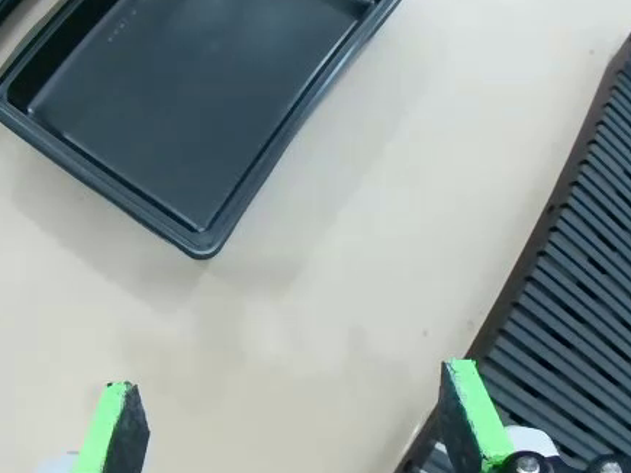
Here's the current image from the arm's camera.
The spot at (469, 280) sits 0.268 m from the camera.
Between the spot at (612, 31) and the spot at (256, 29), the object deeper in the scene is the spot at (612, 31).
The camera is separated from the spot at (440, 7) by 0.289 m.
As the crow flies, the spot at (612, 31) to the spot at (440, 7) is 0.143 m.
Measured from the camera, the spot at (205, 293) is 0.242 m away.
